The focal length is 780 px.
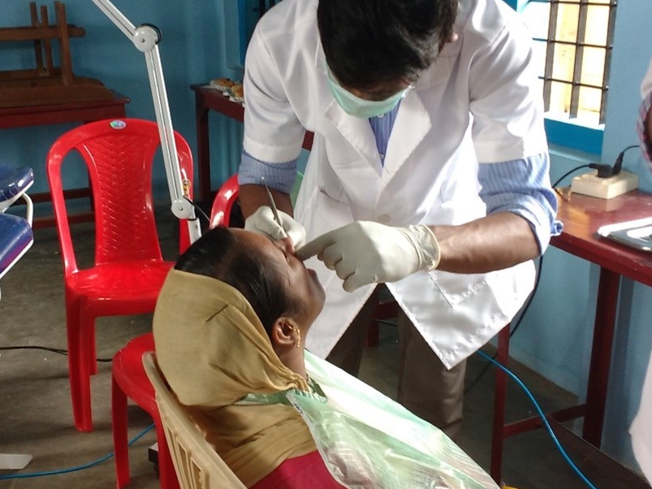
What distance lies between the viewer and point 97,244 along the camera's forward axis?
2.52 meters

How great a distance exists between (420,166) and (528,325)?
1421mm

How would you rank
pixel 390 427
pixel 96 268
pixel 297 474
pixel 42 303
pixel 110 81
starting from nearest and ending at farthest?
pixel 297 474 < pixel 390 427 < pixel 96 268 < pixel 42 303 < pixel 110 81

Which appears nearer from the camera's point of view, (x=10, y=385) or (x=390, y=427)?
(x=390, y=427)

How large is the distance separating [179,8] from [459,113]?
345 centimetres

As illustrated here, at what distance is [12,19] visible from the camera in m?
4.10

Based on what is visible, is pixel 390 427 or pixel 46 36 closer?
pixel 390 427

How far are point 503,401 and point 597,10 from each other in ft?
4.22

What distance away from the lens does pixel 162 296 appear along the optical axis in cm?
101

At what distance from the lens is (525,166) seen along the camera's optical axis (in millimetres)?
1339

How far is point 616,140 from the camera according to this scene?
2193mm

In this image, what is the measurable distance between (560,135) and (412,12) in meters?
1.61

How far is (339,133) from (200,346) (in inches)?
24.6

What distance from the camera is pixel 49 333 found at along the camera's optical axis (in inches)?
118

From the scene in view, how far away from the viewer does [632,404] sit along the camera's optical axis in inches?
86.8

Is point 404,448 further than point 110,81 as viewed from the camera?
No

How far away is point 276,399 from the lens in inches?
40.8

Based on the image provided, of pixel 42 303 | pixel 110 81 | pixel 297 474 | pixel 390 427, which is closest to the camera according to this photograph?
pixel 297 474

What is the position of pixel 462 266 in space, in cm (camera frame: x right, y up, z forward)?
(22, -4, 128)

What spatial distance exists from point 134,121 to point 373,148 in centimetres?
136

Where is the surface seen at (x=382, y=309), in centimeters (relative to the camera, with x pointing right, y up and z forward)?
(19, -23, 276)

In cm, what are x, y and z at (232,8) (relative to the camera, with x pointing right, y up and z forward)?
(-54, 135, 445)

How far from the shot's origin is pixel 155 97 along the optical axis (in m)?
1.57
